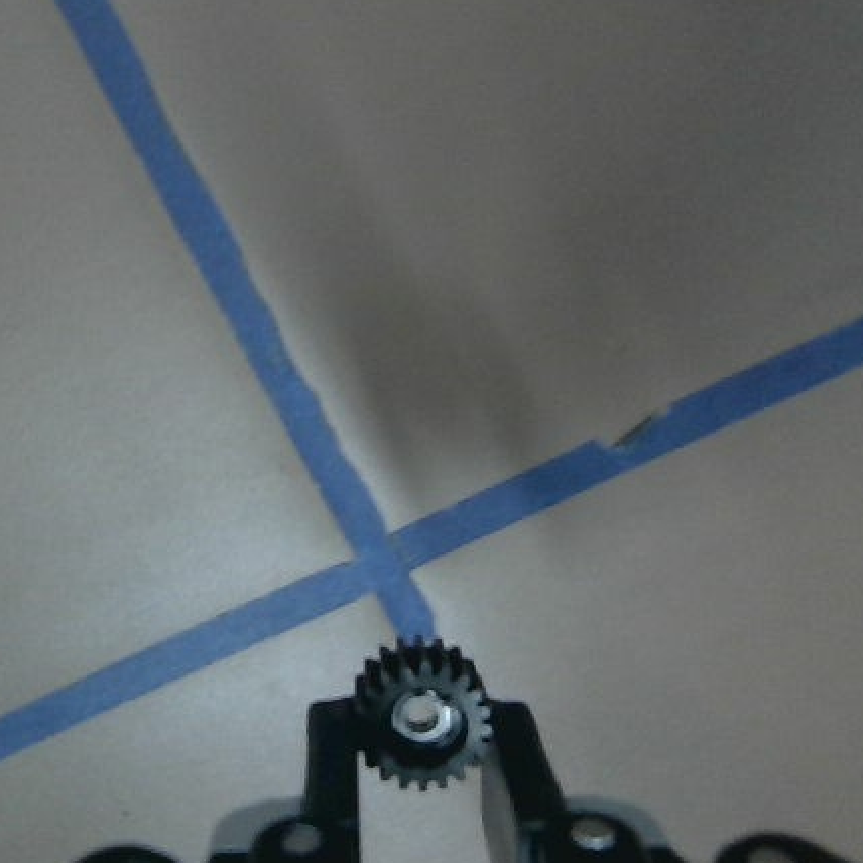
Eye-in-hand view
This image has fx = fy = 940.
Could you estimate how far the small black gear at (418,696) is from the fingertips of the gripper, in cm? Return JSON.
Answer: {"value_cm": 2.0}
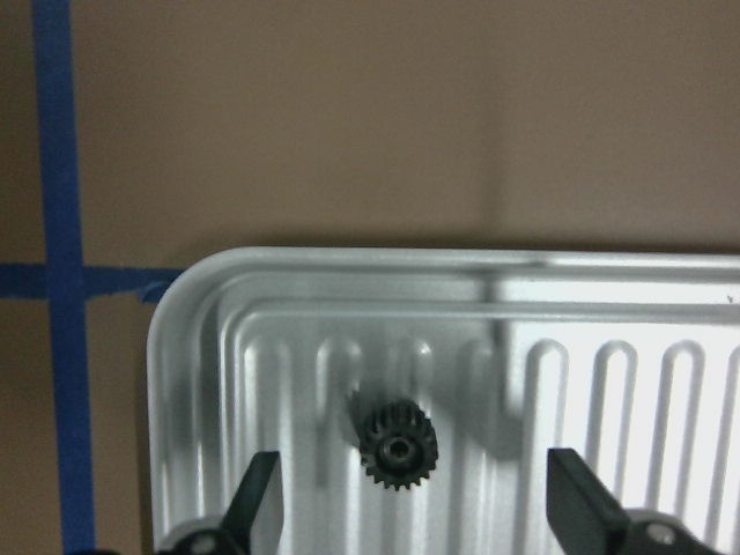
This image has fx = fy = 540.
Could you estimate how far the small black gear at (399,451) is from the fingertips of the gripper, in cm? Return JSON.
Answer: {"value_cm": 1.7}
